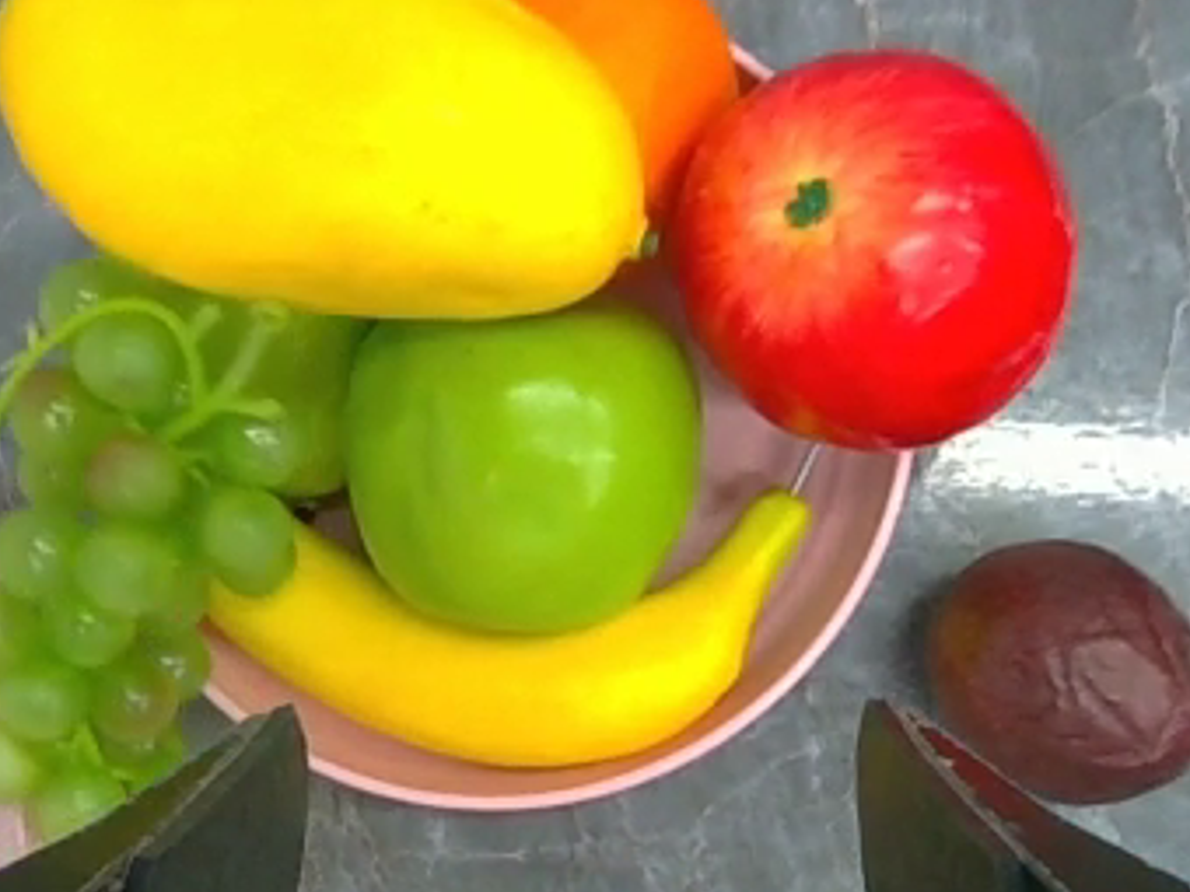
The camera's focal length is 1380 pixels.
If I poke the left side of the plum, as seen in the image, does it move closer to the red apple?
Answer:
no
If y grows downward from the top of the photo, does the red apple have a smaller y than the plum?
Answer:
yes
Scanning the picture right to left like Arabic text, which would you reach first, the plum or the banana?
Answer:
the plum
Ranking the objects by how close they appear to the image's bottom edge, closest first, does the plum rank above the red apple?
Answer:
yes
Which should a helper touch first if told to work through the objects from right to left in this photo, the red apple or the banana?
Answer:
the red apple
